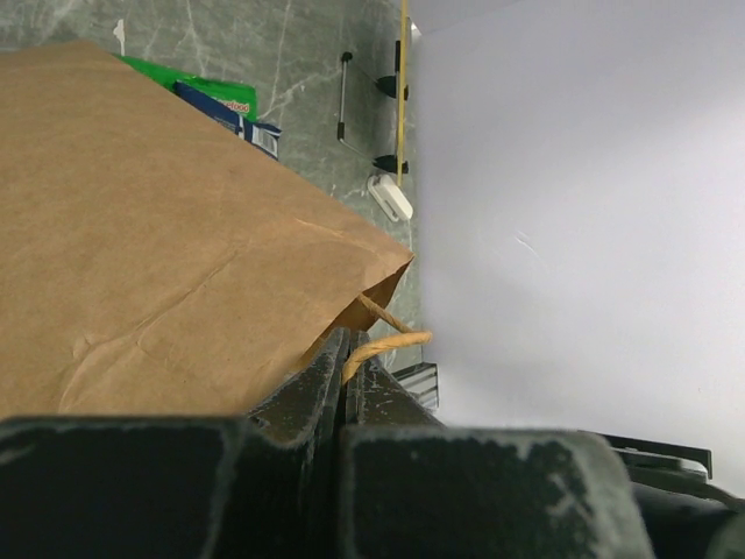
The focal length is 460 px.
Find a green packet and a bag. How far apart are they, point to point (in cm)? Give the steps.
Green packet: pixel (236, 96), depth ≈ 53.3 cm
Bag: pixel (177, 270), depth ≈ 17.4 cm
Offset across the image ≈ 23.1 cm
Depth offset = 53.3 - 17.4 = 35.9 cm
Distance = √(offset across the image² + depth offset²) = √(23.1² + 35.9²) = 42.7 cm
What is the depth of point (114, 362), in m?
0.15
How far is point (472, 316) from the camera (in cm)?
93.1
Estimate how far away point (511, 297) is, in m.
0.89
